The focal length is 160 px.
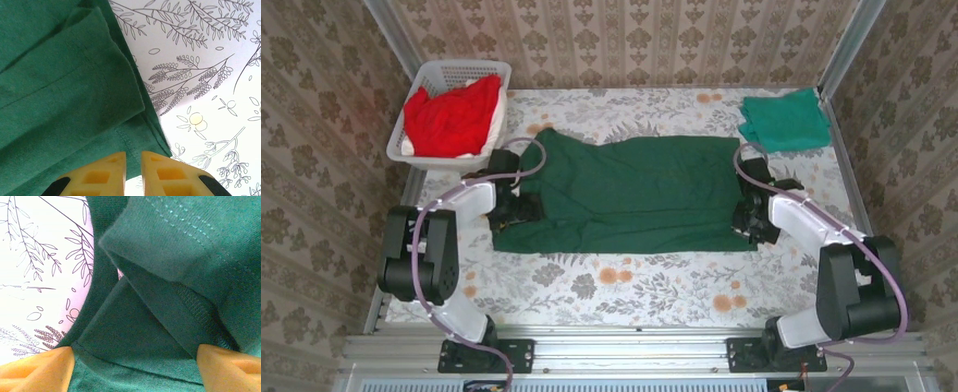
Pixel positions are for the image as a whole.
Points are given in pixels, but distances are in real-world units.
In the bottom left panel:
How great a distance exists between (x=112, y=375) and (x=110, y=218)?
0.304 feet

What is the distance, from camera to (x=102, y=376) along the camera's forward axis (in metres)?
0.099

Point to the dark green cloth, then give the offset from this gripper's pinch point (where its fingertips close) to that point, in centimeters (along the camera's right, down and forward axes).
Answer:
(163,277), offset (1.5, -4.3, -1.1)

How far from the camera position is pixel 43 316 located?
0.305 feet

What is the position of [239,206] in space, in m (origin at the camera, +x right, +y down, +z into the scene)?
(0.050, -0.040, 0.072)

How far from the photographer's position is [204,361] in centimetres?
8.4

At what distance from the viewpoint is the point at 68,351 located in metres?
0.088

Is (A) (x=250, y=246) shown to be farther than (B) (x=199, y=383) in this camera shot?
No

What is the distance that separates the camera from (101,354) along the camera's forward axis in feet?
0.322

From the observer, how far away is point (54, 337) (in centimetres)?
9.6

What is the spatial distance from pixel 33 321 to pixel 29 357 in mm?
24

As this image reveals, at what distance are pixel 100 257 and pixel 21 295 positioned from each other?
0.164 ft

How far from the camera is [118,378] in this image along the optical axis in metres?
0.100

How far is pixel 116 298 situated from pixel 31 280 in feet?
0.160

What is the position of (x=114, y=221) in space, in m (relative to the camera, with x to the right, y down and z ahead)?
(-0.009, -0.038, 0.083)

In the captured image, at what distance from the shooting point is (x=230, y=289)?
0.082 m
